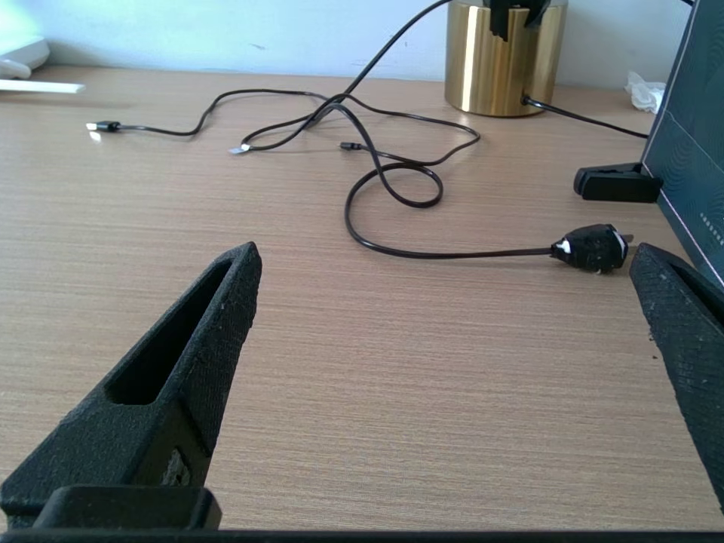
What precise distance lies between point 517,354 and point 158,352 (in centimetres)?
19.2

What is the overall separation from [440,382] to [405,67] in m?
0.454

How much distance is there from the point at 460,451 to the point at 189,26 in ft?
1.914

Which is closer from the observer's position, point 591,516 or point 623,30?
point 591,516

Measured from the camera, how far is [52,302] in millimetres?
287

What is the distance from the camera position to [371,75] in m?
0.585

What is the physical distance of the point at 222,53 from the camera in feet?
1.976

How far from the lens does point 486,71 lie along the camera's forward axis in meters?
0.455

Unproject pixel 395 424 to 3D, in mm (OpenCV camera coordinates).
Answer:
(15, 67, 212)

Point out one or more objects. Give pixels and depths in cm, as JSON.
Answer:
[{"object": "black block", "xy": [616, 183], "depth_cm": 34.2}]

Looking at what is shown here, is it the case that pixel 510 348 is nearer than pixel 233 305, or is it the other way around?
pixel 233 305

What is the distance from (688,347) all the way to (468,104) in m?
0.439

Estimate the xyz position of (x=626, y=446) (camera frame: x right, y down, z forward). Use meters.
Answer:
(0.112, 0.074, 0.195)

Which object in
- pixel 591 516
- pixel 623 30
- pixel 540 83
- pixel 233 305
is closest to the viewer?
pixel 233 305

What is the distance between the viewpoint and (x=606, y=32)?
507 mm

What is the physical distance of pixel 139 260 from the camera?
0.318 metres

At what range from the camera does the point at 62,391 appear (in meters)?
0.238

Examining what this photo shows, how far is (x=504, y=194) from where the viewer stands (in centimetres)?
36.3
